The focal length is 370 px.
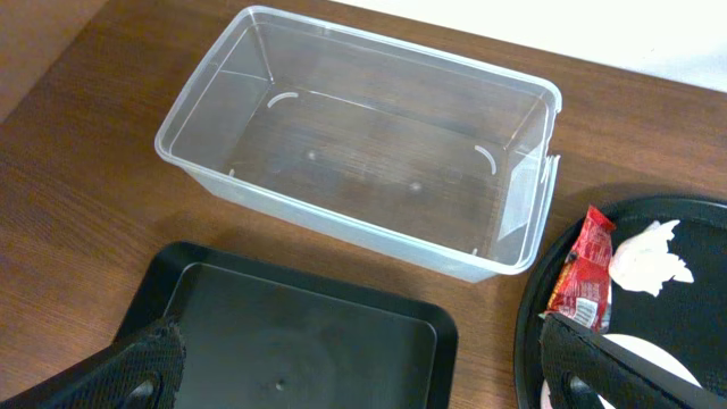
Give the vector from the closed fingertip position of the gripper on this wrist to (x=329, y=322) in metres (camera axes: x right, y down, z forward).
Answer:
(-0.031, 0.073, 0.241)

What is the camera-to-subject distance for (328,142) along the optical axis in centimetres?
41.6

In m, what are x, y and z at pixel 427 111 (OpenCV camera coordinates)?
(0.071, -0.105, 0.417)

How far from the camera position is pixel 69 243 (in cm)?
36.7

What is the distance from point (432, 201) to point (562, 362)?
30.6cm

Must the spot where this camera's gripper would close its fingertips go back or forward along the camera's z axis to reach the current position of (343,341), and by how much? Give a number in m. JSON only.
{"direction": "forward", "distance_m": 0.235}

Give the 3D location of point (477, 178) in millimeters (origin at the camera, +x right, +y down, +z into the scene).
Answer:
(122, -28, 399)

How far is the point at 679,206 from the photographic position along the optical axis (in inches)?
14.58

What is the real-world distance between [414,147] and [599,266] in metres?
0.216

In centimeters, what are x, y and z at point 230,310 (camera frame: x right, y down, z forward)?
(-12.5, 9.8, 34.0)

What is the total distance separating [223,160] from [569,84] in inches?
16.72

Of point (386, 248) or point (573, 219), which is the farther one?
point (573, 219)

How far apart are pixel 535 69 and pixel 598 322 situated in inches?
12.15

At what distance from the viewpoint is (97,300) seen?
345mm

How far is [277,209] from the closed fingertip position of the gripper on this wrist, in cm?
25.3

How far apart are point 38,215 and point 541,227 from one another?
1.583 ft

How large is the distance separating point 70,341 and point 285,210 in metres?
0.230

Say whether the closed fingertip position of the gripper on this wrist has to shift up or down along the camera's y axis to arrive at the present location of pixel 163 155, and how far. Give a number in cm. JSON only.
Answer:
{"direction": "up", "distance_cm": 7.4}

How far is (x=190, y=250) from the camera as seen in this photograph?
33.8 centimetres

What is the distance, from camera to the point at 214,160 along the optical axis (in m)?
0.386

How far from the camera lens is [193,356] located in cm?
32.4

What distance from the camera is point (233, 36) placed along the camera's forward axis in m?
0.354

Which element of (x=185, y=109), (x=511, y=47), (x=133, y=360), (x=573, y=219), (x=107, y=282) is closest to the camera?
(x=133, y=360)

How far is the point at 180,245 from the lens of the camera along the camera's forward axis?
0.330 meters

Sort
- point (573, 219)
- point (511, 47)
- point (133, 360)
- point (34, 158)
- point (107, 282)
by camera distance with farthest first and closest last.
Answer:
1. point (511, 47)
2. point (34, 158)
3. point (573, 219)
4. point (107, 282)
5. point (133, 360)

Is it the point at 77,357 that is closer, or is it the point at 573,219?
the point at 77,357

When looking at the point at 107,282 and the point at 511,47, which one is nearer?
the point at 107,282
